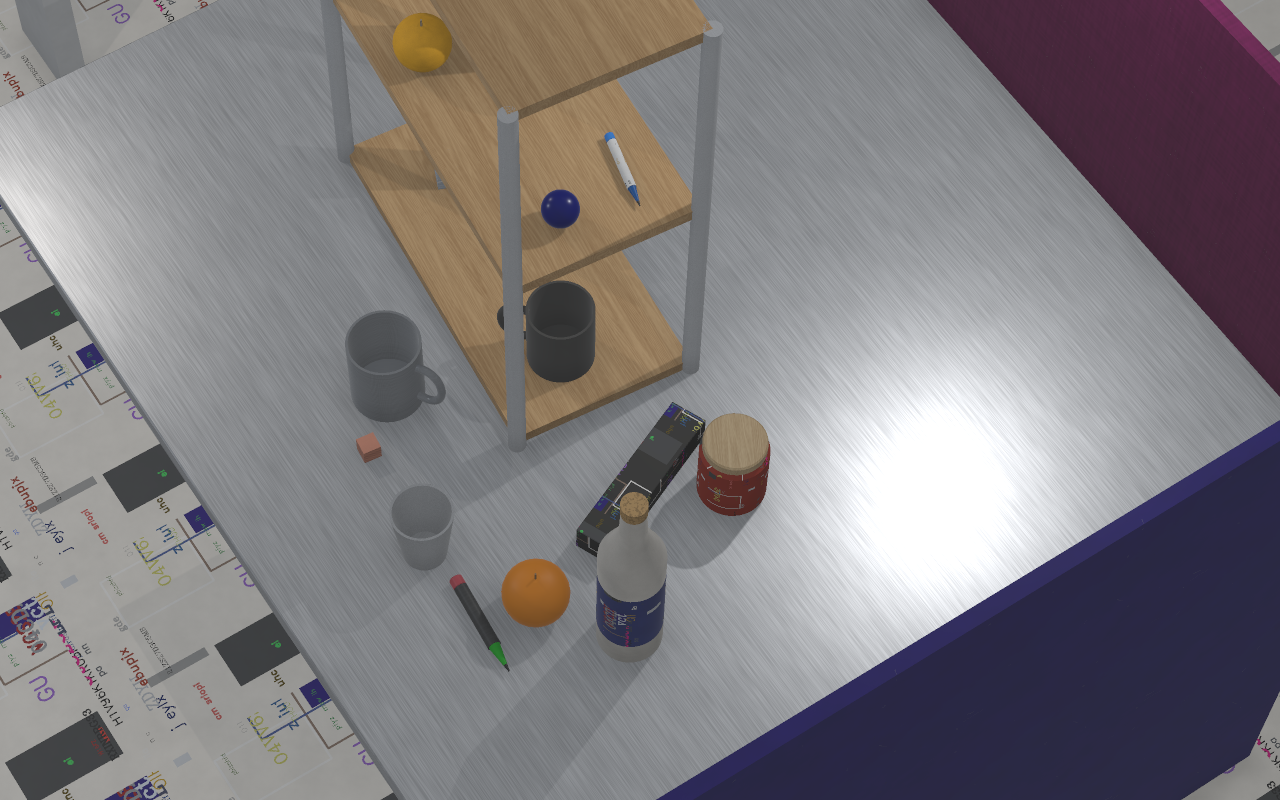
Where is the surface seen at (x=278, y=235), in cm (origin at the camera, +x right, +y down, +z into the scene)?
(-44.2, -20.1, 368.6)

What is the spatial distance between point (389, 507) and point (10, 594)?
1105 mm

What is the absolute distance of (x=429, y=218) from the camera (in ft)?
12.08

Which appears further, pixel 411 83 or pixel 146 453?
pixel 146 453

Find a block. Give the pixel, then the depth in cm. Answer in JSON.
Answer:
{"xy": [368, 447], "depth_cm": 351.0}

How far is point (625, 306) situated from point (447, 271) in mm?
220

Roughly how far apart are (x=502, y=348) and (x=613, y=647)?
422 millimetres

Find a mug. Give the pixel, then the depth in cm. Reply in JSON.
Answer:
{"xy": [388, 367], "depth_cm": 358.8}

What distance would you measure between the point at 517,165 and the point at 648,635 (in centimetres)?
60.2

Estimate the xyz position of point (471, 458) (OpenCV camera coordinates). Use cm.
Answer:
(-19.7, 6.9, 353.1)

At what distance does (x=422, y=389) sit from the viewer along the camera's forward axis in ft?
11.65

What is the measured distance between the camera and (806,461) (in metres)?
3.54

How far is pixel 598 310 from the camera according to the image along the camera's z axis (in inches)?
142.52

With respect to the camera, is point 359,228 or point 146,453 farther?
point 146,453

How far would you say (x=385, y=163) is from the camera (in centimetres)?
372.4

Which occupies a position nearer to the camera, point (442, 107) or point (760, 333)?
point (442, 107)

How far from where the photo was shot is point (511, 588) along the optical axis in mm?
3375

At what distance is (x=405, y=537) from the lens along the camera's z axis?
11.059 feet

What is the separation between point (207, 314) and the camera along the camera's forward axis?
362.5cm
